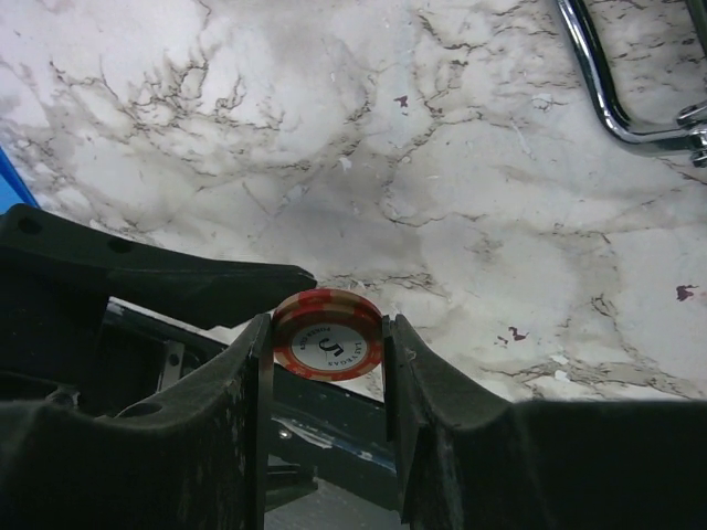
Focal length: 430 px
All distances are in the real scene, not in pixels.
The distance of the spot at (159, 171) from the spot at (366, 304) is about 23.0cm.
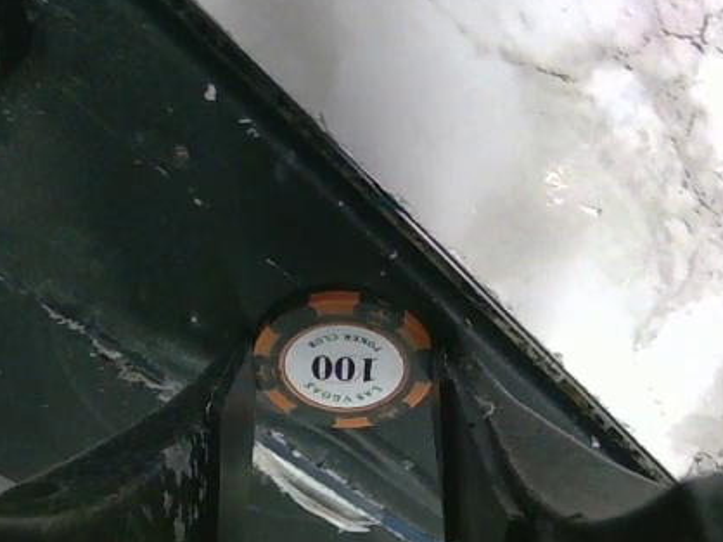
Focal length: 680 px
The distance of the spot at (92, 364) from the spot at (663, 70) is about 12.7cm.
